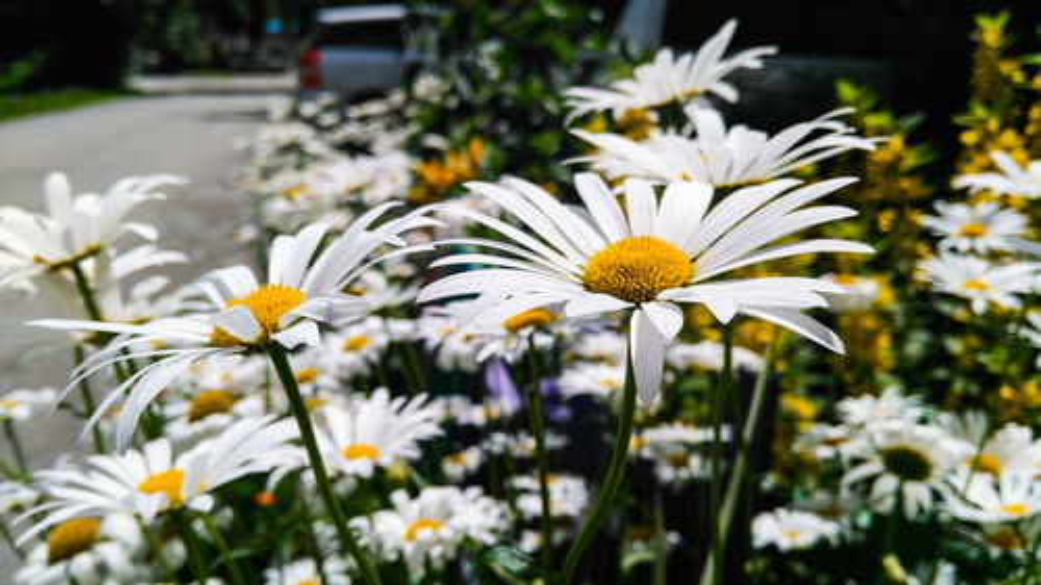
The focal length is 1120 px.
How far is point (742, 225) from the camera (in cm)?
22.9
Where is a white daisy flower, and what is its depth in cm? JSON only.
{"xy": [648, 261], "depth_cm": 22.2}
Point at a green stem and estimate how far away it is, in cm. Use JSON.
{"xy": [319, 463], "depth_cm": 20.5}
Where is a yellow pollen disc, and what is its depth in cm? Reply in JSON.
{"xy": [638, 269], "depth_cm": 21.9}
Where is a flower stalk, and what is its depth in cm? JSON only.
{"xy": [608, 477], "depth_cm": 20.0}
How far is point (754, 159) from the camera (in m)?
0.27
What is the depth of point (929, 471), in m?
0.33
